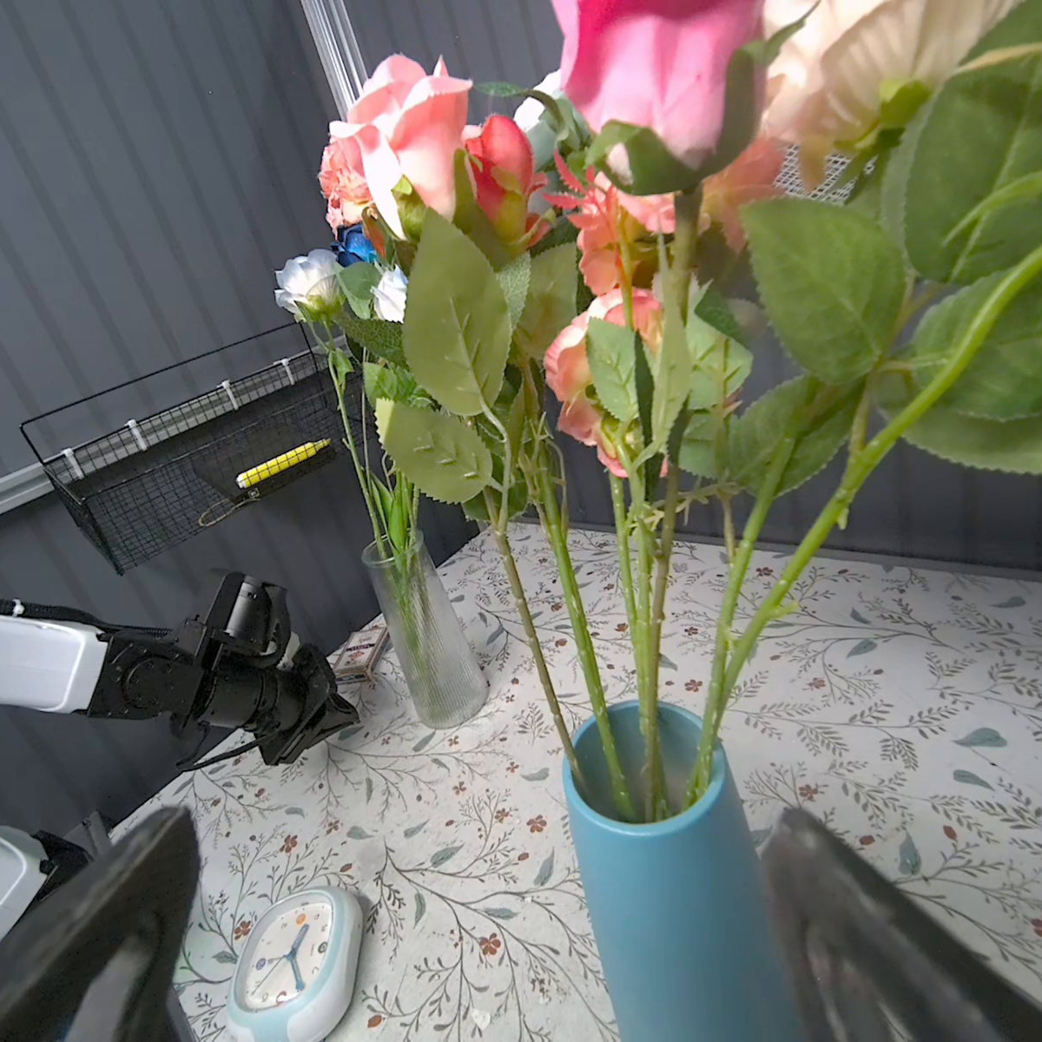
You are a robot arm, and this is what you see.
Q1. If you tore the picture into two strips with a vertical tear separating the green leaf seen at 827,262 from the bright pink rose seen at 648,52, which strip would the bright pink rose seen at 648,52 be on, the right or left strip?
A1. left

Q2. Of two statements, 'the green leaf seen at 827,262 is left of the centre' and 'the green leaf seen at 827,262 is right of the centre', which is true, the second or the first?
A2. the second

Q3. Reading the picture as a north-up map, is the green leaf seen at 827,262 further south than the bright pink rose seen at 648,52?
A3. yes

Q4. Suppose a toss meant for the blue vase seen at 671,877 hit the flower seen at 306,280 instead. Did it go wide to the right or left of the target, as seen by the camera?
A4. left

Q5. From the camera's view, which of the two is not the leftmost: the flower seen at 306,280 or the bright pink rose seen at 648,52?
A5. the bright pink rose

